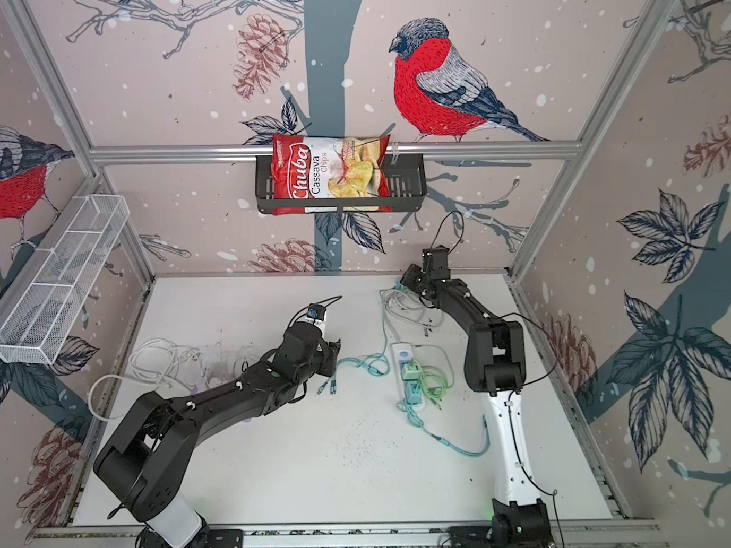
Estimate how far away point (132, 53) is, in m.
0.805
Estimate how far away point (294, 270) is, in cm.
128.6
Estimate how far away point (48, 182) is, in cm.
85.0
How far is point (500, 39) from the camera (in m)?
0.818
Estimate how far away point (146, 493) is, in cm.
44.1
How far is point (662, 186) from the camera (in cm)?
74.2
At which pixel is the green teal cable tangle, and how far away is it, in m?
(379, 359), 1.036 m
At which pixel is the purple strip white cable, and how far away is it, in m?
(173, 366), 1.018 m
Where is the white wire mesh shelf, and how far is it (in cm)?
(62, 275), 81.4 cm
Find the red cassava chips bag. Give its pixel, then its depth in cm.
(303, 166), 90.5 cm
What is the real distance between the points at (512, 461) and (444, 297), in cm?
35.7
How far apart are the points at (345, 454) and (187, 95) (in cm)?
89.8
